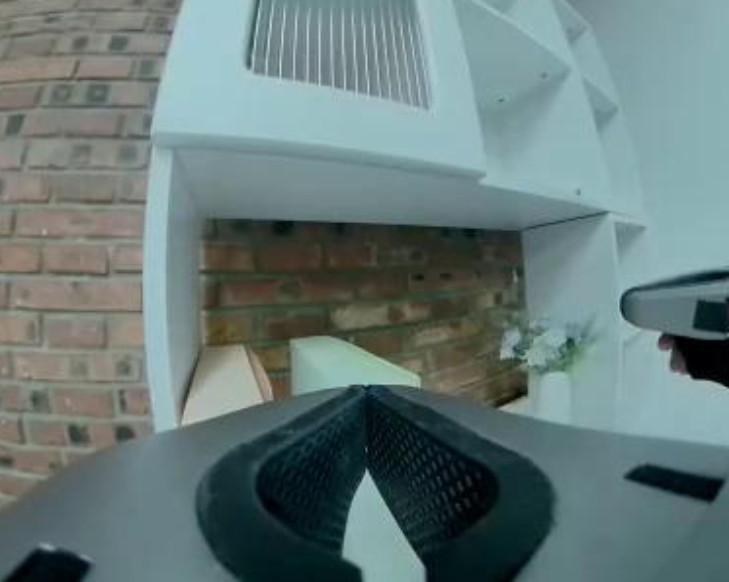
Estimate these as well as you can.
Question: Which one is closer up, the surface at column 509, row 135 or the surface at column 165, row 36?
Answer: the surface at column 165, row 36

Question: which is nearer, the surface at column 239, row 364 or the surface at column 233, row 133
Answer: the surface at column 233, row 133

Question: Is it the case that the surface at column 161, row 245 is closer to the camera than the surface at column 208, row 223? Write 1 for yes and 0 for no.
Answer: 1

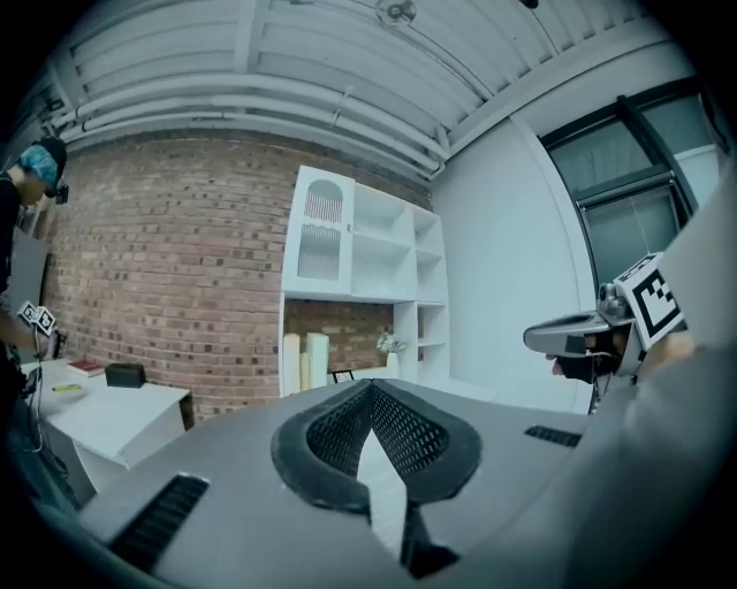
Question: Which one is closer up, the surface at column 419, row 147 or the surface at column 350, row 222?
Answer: the surface at column 350, row 222

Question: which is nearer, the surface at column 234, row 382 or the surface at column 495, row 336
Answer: the surface at column 234, row 382

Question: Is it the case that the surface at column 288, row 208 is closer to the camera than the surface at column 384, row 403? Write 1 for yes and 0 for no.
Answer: 0

